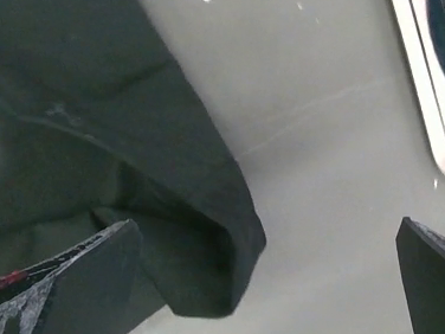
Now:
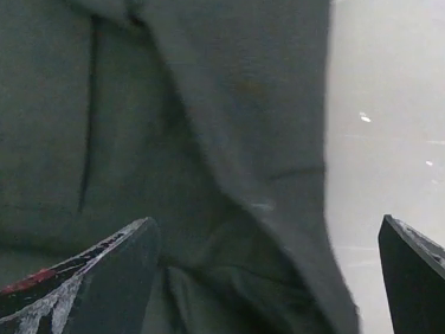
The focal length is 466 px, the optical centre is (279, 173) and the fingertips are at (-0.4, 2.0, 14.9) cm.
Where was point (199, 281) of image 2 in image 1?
[127, 210]
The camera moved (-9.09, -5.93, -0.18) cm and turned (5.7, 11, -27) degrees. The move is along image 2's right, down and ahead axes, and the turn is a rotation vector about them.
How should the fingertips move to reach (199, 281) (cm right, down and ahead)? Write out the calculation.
Match in image 1: (127, 210)
Lens distortion: small
Corrected for the turn = (127, 210) rotated by (-5.7, -11, 27) degrees = (11, 158)
Shift in x = 11 − 199 = -188 px
Pixels from centre = 11 − 279 = -268 px
Depth = (focal length × move right − pixels from centre × move ahead) / shift = (466 × (-9.09) − (-268) × (-0.18)) / (-188) = (-4235.94 − 48.24) / (-188) = -4284.18 / (-188) = 22.8 cm
Right of the camera = (x − centre x) × depth / focal length = (199 − 279) × 22.8 / 466 = -3.9 cm
Down from the camera = (y − centre y) × depth / focal length = (281 − 173) × 22.8 / 466 = 5.3 cm
From the fingertips = (right, down, depth) − fingertips = (-3.9, 5.3, 22.8) − (-0.4, 2.0, 14.9) = (-3.5, 3.3, 7.9) cm
Would closing now pinch that exact spot? no
